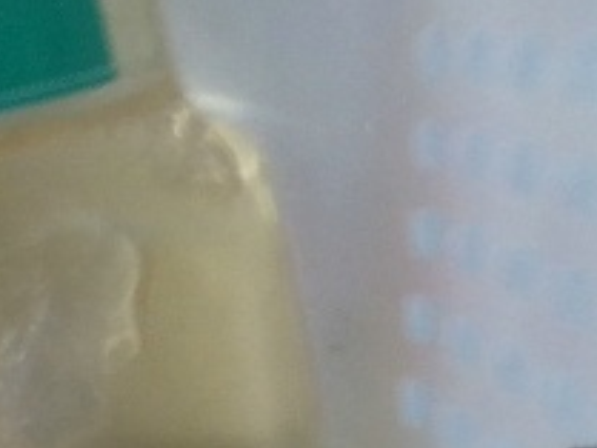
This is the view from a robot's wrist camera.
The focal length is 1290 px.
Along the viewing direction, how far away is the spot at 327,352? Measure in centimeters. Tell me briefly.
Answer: Close to 25.7cm.
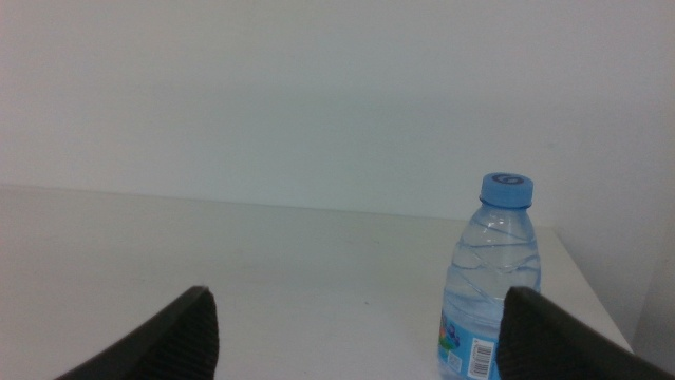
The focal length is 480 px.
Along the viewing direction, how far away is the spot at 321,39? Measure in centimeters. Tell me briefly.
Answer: Close to 59.2cm.
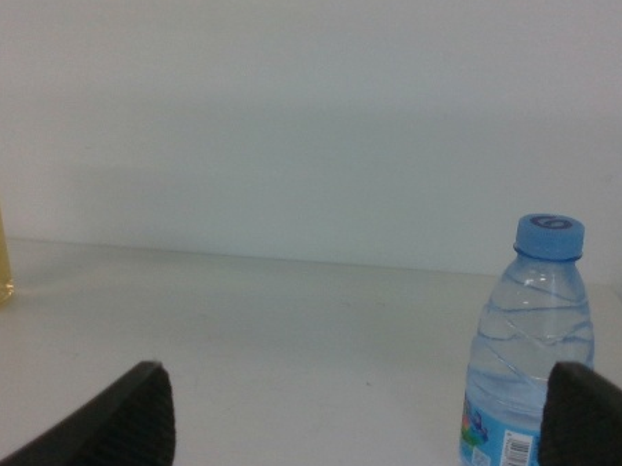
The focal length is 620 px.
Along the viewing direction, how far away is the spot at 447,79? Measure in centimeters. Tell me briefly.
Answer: Close to 58.3cm.
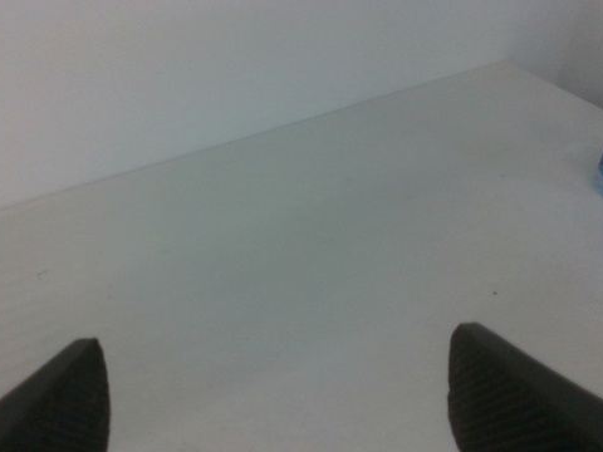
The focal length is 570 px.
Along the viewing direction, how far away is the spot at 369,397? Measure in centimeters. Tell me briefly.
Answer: Close to 44.0cm.
